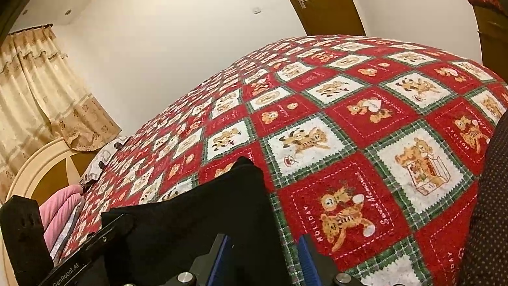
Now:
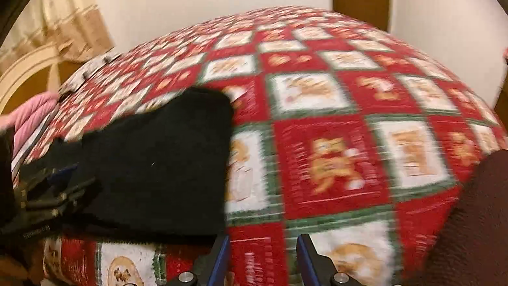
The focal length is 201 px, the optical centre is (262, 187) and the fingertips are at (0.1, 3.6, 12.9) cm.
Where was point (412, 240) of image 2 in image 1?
[439, 262]
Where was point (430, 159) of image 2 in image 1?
[439, 166]
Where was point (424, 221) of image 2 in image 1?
[448, 238]
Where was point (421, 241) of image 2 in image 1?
[449, 260]
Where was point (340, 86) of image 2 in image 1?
[332, 126]
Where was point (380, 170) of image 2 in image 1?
[391, 205]
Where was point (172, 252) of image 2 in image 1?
out of view
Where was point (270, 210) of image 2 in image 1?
[292, 279]
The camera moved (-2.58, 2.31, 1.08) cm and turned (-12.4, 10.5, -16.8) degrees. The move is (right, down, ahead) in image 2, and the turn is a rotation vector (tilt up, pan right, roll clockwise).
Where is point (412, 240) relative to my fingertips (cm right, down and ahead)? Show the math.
Same point in image 1: (439, 262)
Lens distortion: significant, but it mostly cancels in the depth
Without the rotation = (439, 262) rotated by (12.4, -10.5, 16.8) degrees = (356, 244)
Parallax in x = 356 - 412 = -56 px
Pixels from centre = 356 - 262 = 94 px
Depth = (focal length × move right - pixels from centre × move ahead) / parallax = (201 × (-2.58) - 94 × 1.08) / (-56) = (-518.58 - 101.52) / (-56) = -620.1 / (-56) = 11.1 cm
Right of the camera ≈ 10.9 cm
Down from the camera ≈ 3.9 cm
From the fingertips = (right, down, depth) - fingertips = (10.9, 3.9, 11.1) - (0.1, 3.6, 12.9) = (10.8, 0.3, -1.8) cm
Between the fingers? no
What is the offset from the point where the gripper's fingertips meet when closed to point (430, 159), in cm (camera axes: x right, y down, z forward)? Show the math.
Same point in image 1: (439, 166)
Lens distortion: too large to triangulate
Depth ≈ 14.6 cm
Right of the camera ≈ 16.8 cm
Down from the camera ≈ -2.8 cm
From the fingertips = (right, down, depth) - fingertips = (16.8, -2.8, 14.6) - (0.1, 3.6, 12.9) = (16.7, -6.4, 1.7) cm
Between the fingers? no
